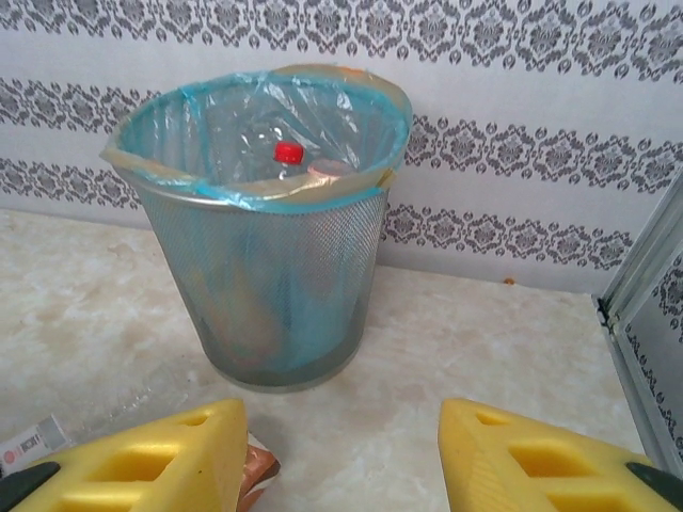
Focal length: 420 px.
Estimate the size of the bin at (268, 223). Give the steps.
True size ≈ 32.7 cm
Opposite edges: (227, 76), (362, 331)
Size in pixels = √((362 − 227)² + (331 − 76)²) = 289 px
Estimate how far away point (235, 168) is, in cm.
50.3
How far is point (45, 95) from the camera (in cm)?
59.5
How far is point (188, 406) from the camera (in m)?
0.474
